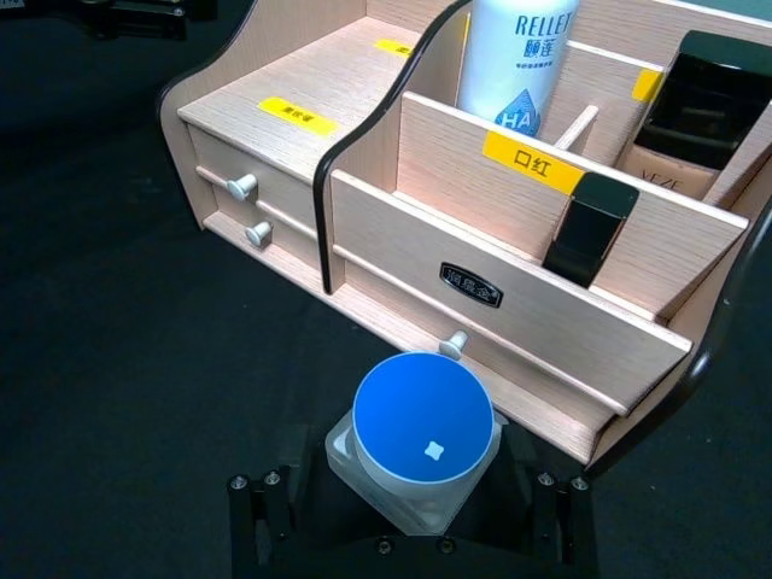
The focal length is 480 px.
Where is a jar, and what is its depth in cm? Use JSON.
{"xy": [423, 431], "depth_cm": 17.5}
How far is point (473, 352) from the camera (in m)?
0.245
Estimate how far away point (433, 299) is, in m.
0.228
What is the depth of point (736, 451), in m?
0.226
